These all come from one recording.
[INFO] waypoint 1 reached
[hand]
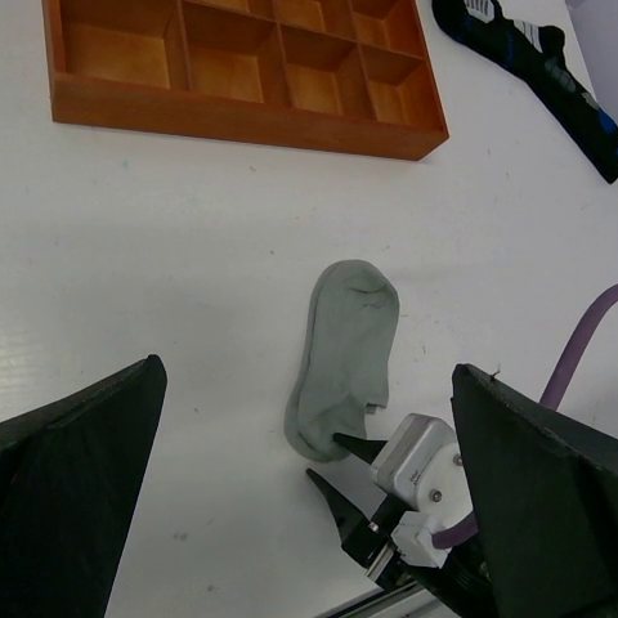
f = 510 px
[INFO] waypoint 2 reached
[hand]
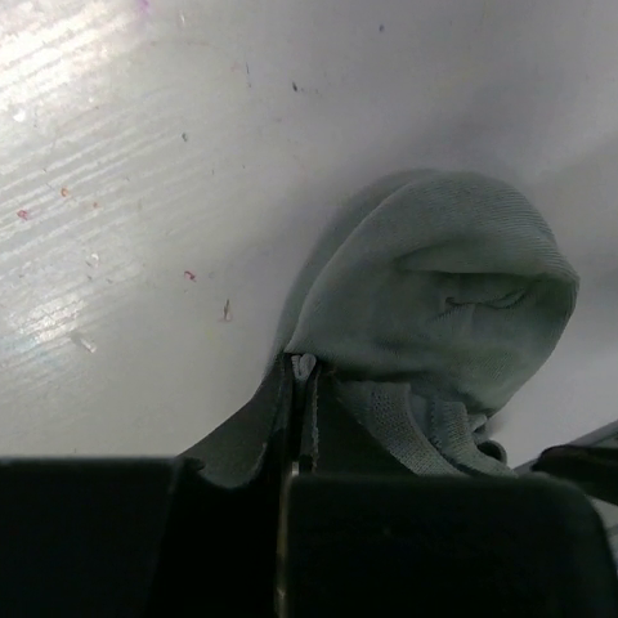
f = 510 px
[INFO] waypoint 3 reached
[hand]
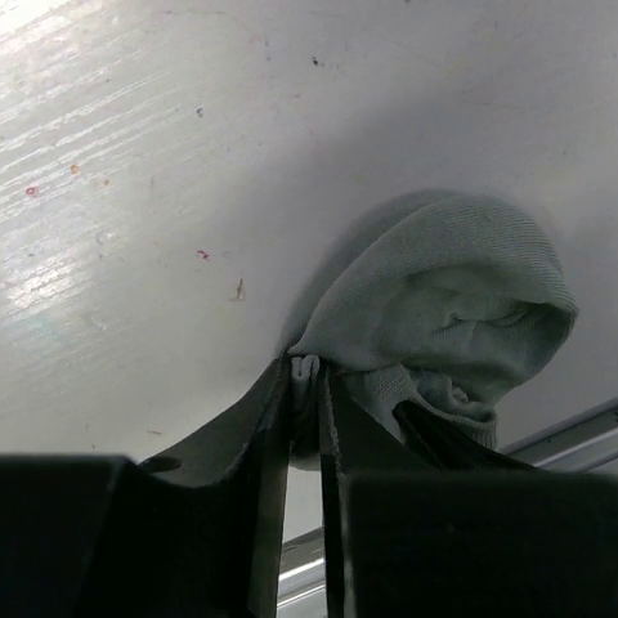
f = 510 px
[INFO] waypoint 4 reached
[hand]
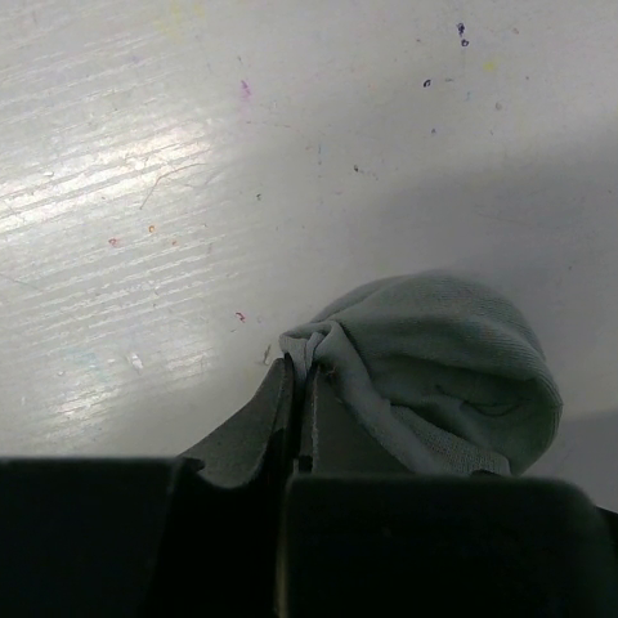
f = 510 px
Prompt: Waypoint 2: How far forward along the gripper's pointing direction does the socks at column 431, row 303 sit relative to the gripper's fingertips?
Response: That'd be 0.014 metres.

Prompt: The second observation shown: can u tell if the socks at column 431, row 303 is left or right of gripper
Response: Right, as far as I can tell.

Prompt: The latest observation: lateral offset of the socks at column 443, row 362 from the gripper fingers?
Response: It comes to 0.041 metres to the right.

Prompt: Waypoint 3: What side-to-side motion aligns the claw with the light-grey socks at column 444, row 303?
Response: Around 0.040 metres to the right.

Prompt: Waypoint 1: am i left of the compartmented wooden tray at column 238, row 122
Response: no

